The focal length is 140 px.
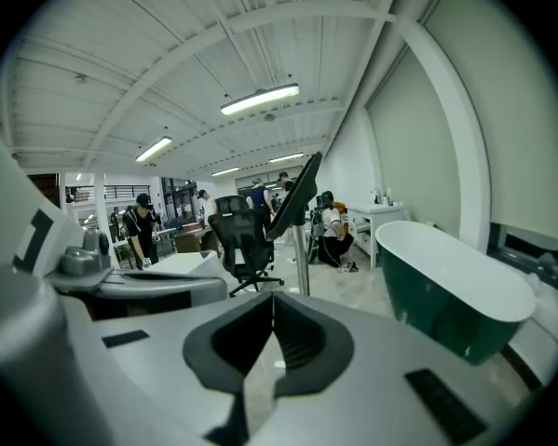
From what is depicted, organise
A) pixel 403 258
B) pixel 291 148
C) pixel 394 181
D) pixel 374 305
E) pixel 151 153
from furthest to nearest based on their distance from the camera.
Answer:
pixel 291 148 > pixel 151 153 > pixel 394 181 > pixel 374 305 > pixel 403 258

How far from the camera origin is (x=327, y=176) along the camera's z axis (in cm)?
463.0

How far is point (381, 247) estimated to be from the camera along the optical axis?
93.3 centimetres

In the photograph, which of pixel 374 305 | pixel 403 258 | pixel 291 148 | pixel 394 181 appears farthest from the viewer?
pixel 291 148

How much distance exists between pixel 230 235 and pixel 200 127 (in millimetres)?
2636

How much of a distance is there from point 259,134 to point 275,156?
3.529ft

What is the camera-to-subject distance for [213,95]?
1.623m

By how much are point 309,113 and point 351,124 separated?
95.2cm

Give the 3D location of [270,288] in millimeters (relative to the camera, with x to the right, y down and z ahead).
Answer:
(-102, 814, 1663)

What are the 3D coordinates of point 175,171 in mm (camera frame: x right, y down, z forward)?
(-3339, -1653, 3767)

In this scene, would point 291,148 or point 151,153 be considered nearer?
point 151,153

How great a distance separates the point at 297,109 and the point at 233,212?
2559 mm

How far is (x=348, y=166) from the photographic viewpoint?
3.181 meters

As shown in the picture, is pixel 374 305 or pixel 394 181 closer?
pixel 374 305

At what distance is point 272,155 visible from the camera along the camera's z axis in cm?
425.5

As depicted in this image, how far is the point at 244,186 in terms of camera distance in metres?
4.490

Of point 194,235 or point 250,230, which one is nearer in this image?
point 250,230

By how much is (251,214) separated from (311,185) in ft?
3.286

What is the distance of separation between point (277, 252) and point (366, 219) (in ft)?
5.809

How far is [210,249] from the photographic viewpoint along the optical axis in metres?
2.883

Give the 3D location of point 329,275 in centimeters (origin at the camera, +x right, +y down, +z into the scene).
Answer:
(65.9, 68.4, 173.2)

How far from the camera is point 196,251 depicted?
2262mm

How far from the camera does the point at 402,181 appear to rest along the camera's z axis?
156.8 centimetres
